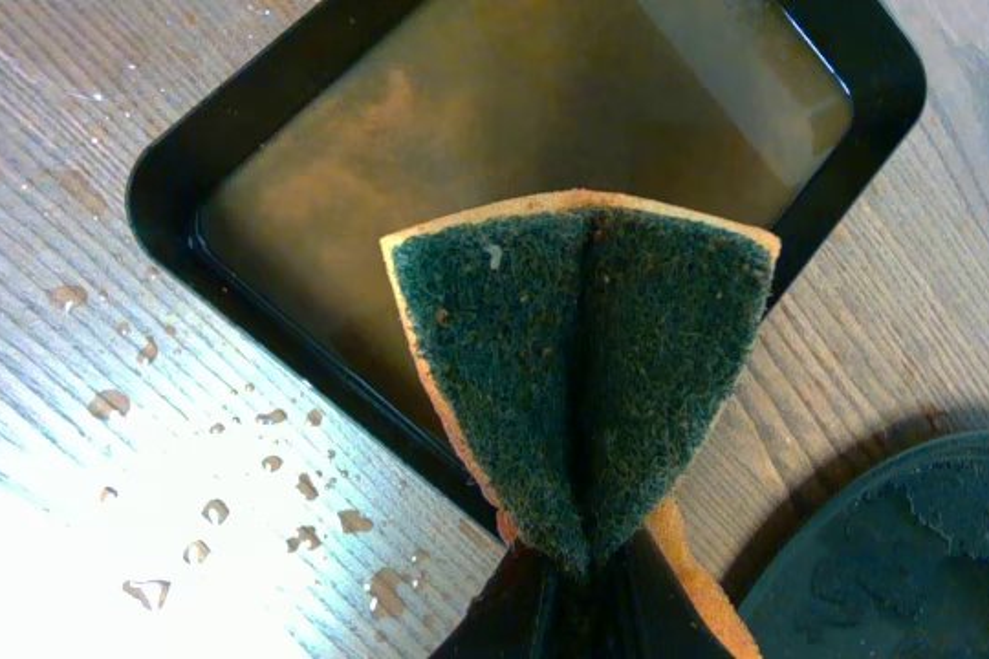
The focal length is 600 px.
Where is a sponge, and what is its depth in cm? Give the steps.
Location: (583, 293)
Edge pixels: (442, 417), (758, 319)
Apparent size = √((758 - 442)² + (417 - 319)²) = 331 px
Real size ≈ 4.2 cm
Depth = focal length · real size / apparent size = 600 · 4.2 / 331 = 7.6 cm
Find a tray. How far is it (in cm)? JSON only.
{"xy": [193, 158], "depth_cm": 18.6}
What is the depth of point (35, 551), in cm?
19.5
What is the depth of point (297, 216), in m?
0.217
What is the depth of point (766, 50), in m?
0.278
